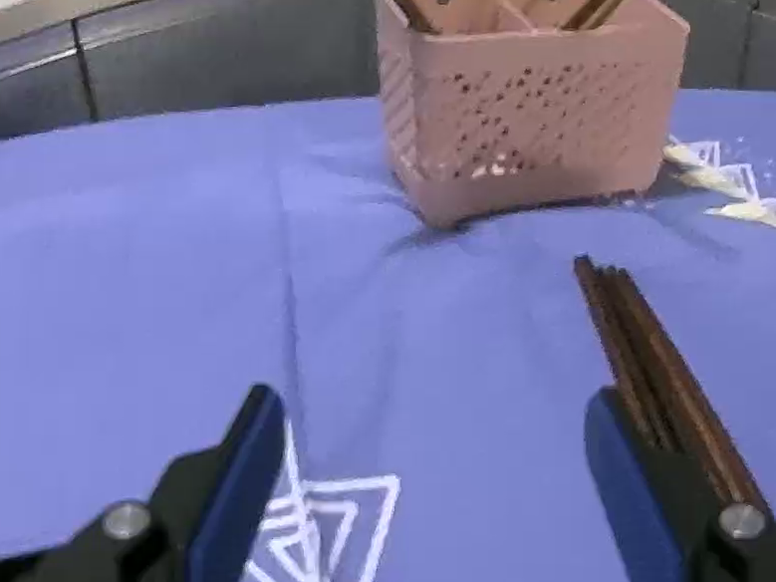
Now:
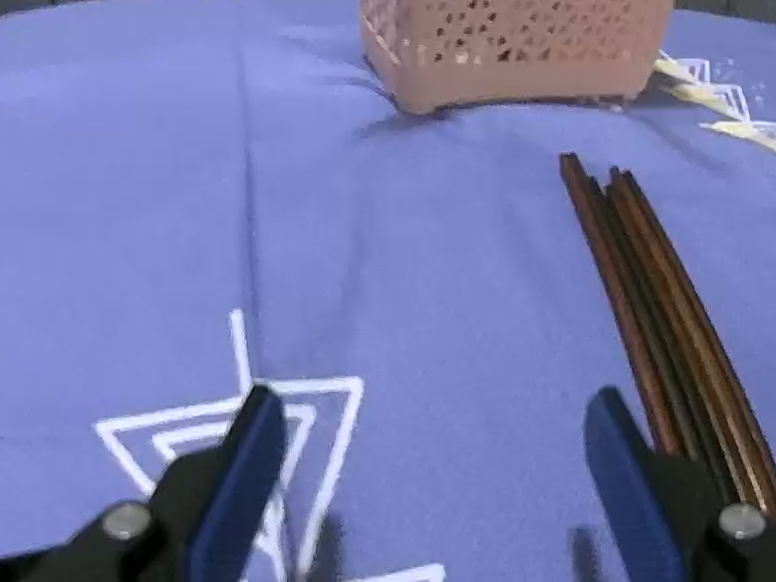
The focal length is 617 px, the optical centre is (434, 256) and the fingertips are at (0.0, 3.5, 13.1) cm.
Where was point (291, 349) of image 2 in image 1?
[331, 451]
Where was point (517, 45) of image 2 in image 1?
[529, 155]
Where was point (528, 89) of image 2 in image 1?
[543, 194]
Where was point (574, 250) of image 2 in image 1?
[588, 348]
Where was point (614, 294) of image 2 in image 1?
[623, 385]
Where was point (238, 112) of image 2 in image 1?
[270, 231]
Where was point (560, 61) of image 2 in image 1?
[571, 165]
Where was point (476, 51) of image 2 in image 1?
[492, 164]
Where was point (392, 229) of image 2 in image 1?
[419, 342]
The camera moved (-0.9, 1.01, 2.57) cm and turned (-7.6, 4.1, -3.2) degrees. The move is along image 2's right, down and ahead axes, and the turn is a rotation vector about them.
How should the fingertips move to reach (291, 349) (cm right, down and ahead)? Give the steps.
Same point in image 1: (331, 451)
Lens distortion: too large to triangulate
Depth by eye ≈ 19.2 cm
Right of the camera ≈ -4.6 cm
Down from the camera ≈ 3.0 cm
Offset = (right, down, depth) − fingertips = (-4.6, 3.0, 19.2) − (0.0, 3.5, 13.1) = (-4.6, -0.5, 6.1) cm
Between the fingers? no
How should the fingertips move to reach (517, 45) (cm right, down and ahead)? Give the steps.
Same point in image 1: (529, 155)
Lens distortion: too large to triangulate
Depth by eye ≈ 28.6 cm
Right of the camera ≈ 4.1 cm
Down from the camera ≈ -10.3 cm
Offset = (right, down, depth) − fingertips = (4.1, -10.3, 28.6) − (0.0, 3.5, 13.1) = (4.1, -13.8, 15.5) cm
Between the fingers? no
